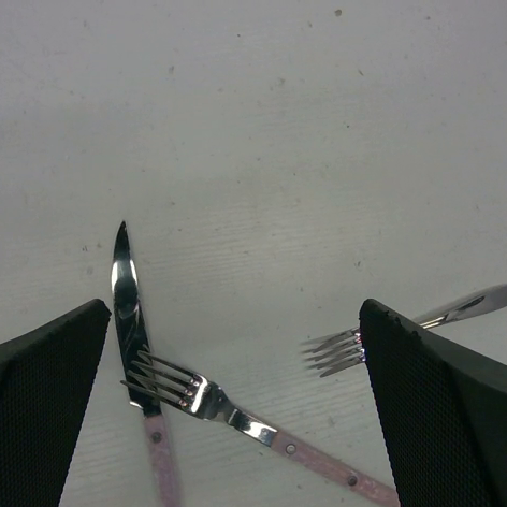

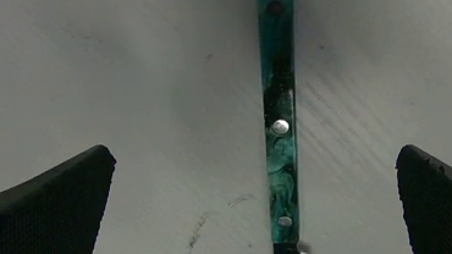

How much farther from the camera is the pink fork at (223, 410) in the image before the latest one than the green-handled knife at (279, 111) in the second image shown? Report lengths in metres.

0.078 m

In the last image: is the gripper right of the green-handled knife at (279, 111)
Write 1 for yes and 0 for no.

0

